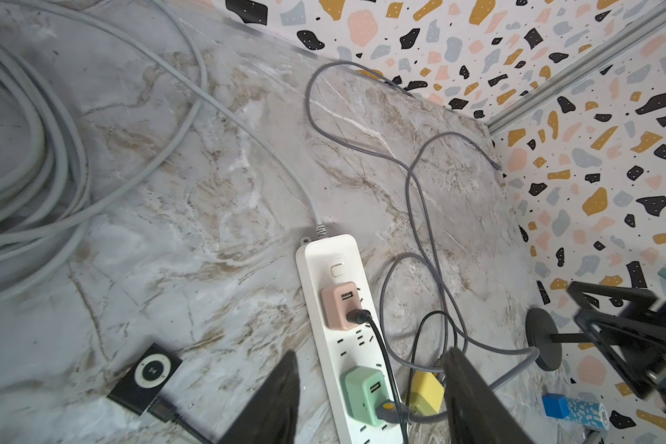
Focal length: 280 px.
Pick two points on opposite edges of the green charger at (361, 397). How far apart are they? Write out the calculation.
Real span: about 4.5 cm
Opposite edges: (346, 402), (387, 390)
Span in the image = sqrt((387 - 346)^2 + (402 - 390)^2) = 43 px
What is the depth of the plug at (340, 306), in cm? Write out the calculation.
Real span: about 3.7 cm
Opposite edges: (324, 311), (360, 302)
Span in the image = sqrt((360 - 324)^2 + (311 - 302)^2) = 37 px
Distance = focal length * real span / span in the image = 280 * 3.7 / 37 = 28.0 cm
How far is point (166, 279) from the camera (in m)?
0.256
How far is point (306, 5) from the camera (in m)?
0.408
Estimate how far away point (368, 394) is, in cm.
26.2
